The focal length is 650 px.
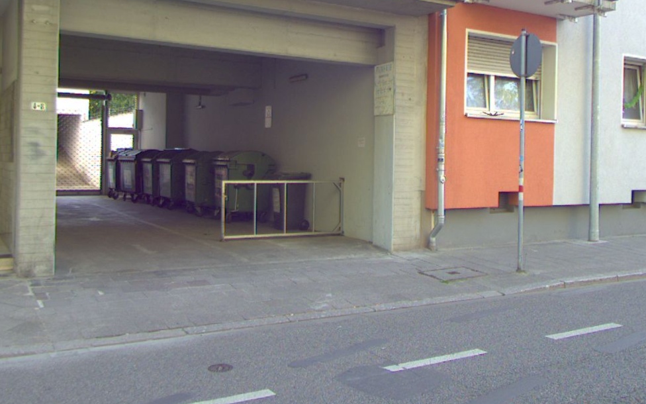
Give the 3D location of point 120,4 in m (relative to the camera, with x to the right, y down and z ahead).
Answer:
(-2.63, -2.46, 8.33)

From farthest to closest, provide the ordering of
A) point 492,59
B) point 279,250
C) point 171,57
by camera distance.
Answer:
point 171,57
point 492,59
point 279,250

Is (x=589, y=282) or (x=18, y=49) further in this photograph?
(x=589, y=282)

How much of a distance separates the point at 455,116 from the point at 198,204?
6.99 metres

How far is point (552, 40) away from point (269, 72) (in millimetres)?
5776

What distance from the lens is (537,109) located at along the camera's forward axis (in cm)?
1174

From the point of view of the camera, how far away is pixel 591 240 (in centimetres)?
1148

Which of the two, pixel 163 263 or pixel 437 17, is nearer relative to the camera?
pixel 163 263

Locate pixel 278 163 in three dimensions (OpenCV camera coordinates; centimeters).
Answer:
(-91, -77, 1358)

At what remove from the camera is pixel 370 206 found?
10.5 metres

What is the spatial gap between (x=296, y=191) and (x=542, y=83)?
192 inches

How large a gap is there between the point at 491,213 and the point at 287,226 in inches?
146

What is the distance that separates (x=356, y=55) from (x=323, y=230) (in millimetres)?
3040

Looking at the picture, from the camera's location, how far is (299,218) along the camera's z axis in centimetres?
1235

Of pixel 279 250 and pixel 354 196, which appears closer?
pixel 279 250

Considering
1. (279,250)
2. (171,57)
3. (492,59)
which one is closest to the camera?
(279,250)

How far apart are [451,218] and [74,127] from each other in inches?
977

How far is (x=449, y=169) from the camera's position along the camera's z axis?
1040cm

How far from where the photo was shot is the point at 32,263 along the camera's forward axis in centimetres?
752

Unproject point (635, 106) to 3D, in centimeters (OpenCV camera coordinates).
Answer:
(646, -191, 1340)

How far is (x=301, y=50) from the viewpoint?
9.73m

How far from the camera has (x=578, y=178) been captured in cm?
1205

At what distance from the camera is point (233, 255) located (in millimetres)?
8937
